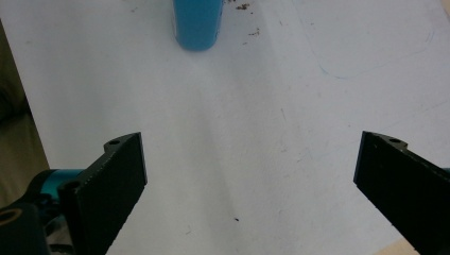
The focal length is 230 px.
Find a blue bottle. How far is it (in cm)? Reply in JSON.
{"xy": [197, 13], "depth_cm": 18.0}
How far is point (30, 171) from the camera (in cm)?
31.2
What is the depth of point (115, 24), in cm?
23.9
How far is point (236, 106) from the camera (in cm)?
24.9
